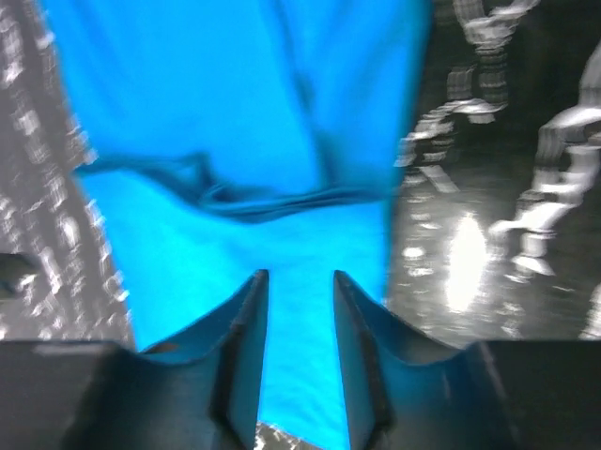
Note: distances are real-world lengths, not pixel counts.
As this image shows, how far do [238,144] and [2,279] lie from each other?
144 mm

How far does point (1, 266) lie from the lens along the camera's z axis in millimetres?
210

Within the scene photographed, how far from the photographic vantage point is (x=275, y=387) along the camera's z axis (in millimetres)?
284

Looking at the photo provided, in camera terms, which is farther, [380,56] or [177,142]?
[177,142]

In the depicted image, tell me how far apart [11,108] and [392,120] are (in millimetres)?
324

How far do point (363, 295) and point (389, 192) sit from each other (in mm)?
92

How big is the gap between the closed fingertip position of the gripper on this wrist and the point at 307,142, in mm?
70

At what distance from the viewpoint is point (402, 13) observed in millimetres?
156

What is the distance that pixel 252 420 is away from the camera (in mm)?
93

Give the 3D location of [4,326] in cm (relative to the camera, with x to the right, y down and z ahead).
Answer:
(-43.3, 14.1, 52.4)

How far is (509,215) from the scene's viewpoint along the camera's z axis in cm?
17.7

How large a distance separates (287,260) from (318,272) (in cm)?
2.1

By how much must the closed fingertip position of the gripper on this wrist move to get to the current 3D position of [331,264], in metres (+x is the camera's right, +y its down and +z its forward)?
(0.018, 0.001, 0.064)

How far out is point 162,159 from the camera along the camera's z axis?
24.4 centimetres

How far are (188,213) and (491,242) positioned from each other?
18.0 cm

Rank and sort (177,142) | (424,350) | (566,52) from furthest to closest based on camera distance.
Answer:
(177,142) → (566,52) → (424,350)

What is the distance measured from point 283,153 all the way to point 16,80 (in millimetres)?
256

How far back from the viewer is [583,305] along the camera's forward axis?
0.589 feet

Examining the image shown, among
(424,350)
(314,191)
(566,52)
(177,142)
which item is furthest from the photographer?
(177,142)

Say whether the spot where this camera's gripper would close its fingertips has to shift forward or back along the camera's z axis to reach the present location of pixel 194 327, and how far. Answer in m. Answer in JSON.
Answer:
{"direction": "back", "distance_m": 0.061}

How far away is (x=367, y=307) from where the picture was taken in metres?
0.101

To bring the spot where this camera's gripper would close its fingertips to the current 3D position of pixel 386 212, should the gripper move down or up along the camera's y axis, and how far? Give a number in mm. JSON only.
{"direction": "up", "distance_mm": 28}

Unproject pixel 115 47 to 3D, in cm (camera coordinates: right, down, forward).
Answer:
(-11.5, -11.2, 22.3)

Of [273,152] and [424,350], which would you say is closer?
[424,350]

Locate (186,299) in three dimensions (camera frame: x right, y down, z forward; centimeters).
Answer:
(-9.2, 5.5, 28.5)

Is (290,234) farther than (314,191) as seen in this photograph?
Yes

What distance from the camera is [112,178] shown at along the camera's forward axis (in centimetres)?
26.4
